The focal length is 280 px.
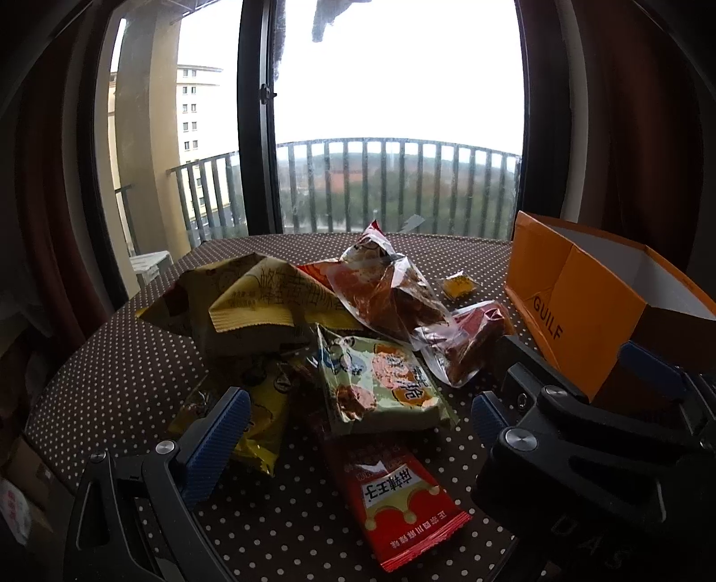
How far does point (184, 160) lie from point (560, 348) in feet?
8.189

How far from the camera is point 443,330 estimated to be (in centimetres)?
24.4

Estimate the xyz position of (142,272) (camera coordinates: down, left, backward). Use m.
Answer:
(-0.205, 1.154, -1.103)

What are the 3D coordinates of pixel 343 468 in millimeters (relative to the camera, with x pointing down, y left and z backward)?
(91, 12, -143)

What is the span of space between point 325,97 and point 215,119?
1.659 m

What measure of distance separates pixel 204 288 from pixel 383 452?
16.7cm

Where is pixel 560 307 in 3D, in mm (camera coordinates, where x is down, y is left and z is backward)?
(-4, -171, -197)

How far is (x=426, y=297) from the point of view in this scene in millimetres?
258

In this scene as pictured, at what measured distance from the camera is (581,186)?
456 mm

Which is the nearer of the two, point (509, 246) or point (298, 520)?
point (298, 520)

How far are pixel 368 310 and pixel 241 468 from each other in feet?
0.531

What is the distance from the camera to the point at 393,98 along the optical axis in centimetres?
53.8

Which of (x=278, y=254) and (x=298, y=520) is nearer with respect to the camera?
(x=298, y=520)

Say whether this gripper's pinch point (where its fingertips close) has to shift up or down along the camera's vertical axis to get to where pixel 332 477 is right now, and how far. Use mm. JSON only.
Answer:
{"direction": "down", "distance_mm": 65}

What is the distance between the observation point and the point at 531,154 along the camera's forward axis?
0.533 meters

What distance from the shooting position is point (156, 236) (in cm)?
178.3

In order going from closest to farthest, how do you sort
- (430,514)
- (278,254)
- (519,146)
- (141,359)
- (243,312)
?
(430,514), (243,312), (141,359), (278,254), (519,146)

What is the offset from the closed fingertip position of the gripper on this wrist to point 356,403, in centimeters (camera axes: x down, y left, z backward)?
(1.6, 0.3, -2.0)

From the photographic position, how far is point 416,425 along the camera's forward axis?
161 mm

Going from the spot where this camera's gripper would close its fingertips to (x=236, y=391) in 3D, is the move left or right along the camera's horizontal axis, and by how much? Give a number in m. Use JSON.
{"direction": "left", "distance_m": 0.048}

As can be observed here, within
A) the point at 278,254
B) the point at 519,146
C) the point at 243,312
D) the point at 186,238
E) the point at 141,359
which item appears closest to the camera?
the point at 243,312

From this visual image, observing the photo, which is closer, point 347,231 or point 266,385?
point 266,385

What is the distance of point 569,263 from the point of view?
0.182 m

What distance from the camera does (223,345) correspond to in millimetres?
176

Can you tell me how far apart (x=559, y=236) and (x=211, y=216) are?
2.359 meters

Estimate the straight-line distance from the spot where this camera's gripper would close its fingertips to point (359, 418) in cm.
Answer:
2.7

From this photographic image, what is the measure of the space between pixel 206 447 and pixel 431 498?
12.3cm
